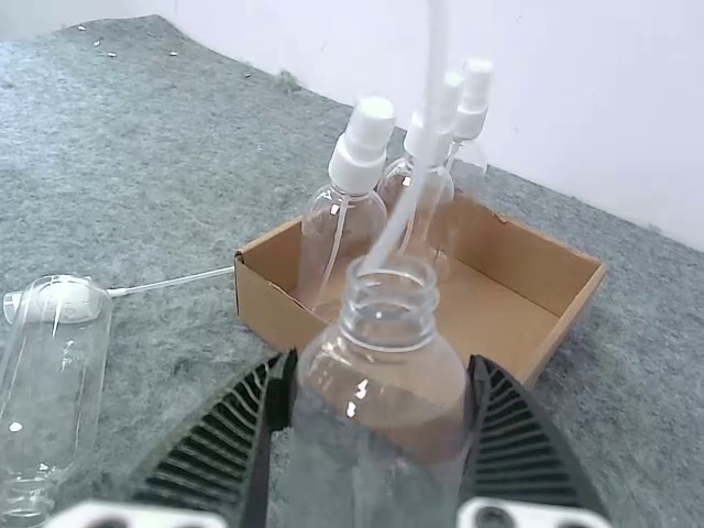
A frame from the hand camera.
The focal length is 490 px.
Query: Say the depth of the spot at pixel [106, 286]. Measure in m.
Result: About 0.30 m from the camera.
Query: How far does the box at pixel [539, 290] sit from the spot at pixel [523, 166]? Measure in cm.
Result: That's roughly 18 cm.
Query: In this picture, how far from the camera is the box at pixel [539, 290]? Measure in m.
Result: 0.33 m.
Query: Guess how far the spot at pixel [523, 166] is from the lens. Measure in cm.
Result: Somewhere near 47 cm.
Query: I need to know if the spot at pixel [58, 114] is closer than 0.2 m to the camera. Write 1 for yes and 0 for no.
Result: 0
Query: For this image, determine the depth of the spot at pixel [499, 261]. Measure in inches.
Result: Around 13 in.
